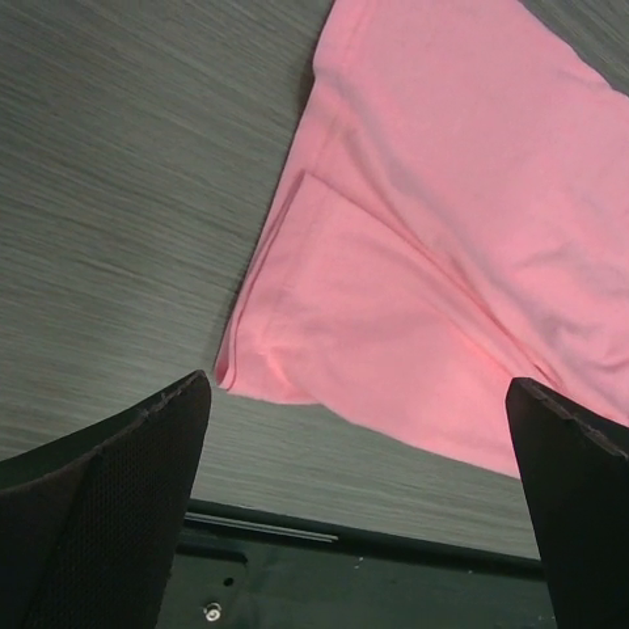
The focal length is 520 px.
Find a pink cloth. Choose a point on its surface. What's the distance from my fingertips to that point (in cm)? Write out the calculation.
Where the fingertips would meet: at (363, 380), depth ≈ 14.9 cm
Pink cloth: at (482, 223), depth ≈ 34.6 cm
Ahead = object depth − fingertip depth = 34.6 − 14.9 = 19.7 cm
Right of the fingertips ≈ 7.6 cm
Down from the fingertips ≈ -8.1 cm
Distance = √(ahead² + right² + down²) = √(19.7² + 7.6² + (-8.1)²) = 22.6 cm
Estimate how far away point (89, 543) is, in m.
0.081
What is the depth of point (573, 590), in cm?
10.2
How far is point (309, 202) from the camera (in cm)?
29.6
